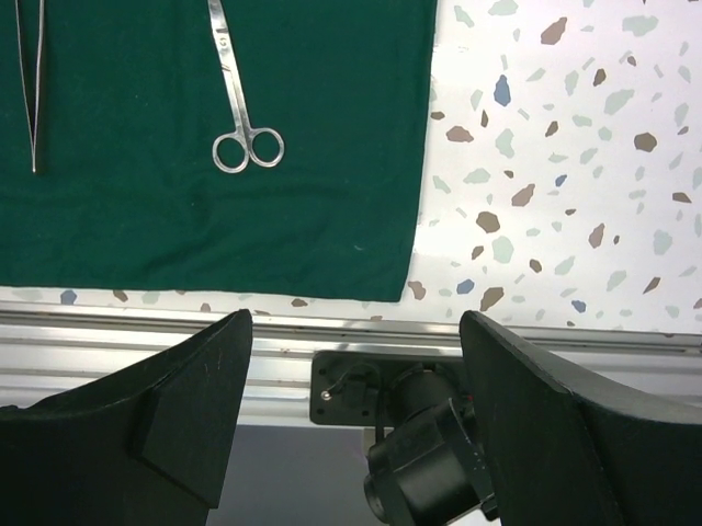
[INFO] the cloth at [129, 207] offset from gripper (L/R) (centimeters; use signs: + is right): -17.6
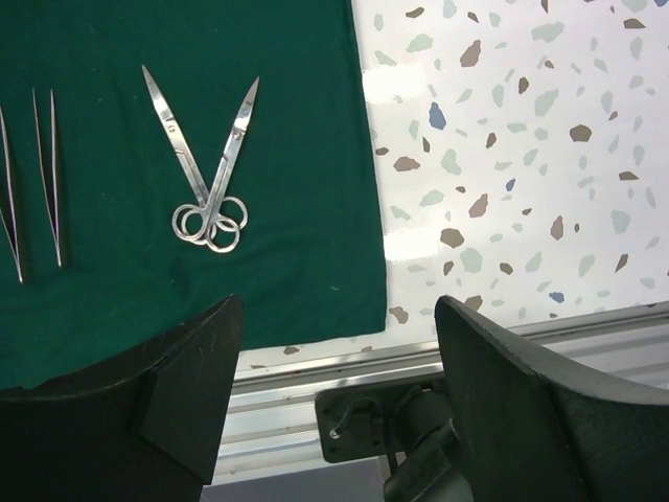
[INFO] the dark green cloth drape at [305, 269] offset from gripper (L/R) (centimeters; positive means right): -3.0
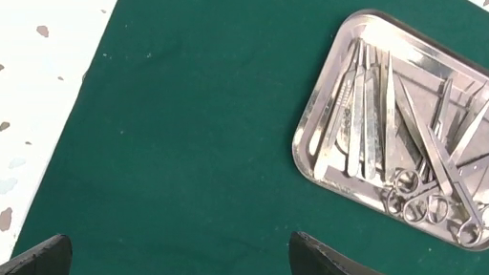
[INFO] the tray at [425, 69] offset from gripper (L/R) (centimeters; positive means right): 22.7
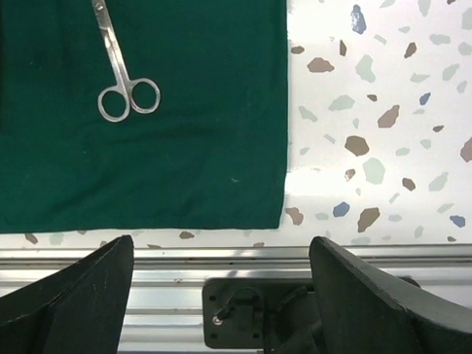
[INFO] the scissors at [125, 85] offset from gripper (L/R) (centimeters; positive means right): -8.2
